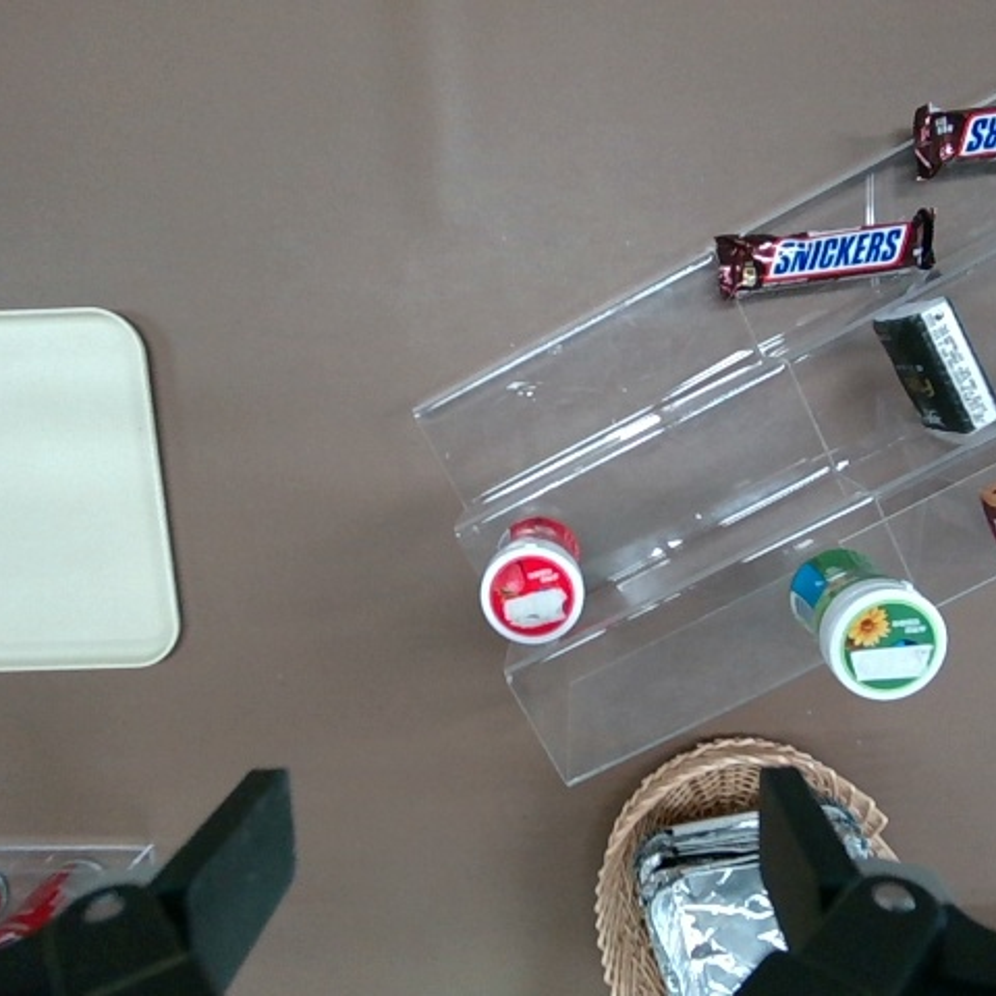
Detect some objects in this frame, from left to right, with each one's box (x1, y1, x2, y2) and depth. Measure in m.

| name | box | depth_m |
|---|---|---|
| white bottle with red cap | [479, 517, 585, 645] | 0.400 |
| wicker basket | [596, 739, 896, 996] | 0.600 |
| silver foil bag | [635, 799, 874, 996] | 0.518 |
| Snickers candy bar | [716, 208, 936, 299] | 0.503 |
| white bottle with green cap | [791, 548, 946, 701] | 0.355 |

